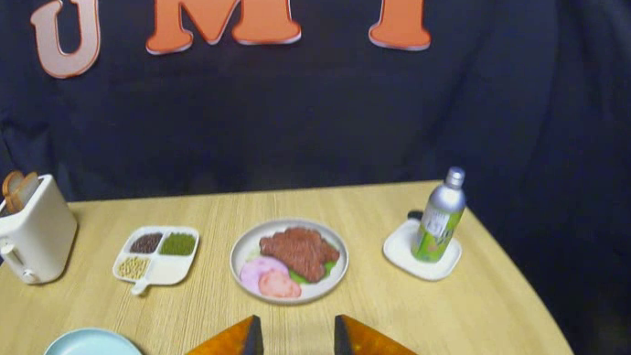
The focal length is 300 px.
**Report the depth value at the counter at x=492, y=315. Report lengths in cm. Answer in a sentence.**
The depth is 38.4 cm.

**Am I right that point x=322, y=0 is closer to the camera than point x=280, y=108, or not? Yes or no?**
yes

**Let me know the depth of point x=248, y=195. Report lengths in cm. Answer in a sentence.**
It's about 74.9 cm away.

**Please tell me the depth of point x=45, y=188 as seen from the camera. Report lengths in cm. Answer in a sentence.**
I'd estimate 45.0 cm.

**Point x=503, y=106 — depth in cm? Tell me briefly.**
Close to 70.6 cm.

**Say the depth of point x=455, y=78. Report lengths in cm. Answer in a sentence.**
It's 66.5 cm away.

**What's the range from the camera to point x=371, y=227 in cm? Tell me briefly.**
Looks like 61.9 cm.

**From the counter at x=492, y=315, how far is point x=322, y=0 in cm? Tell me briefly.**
Just about 76.8 cm.

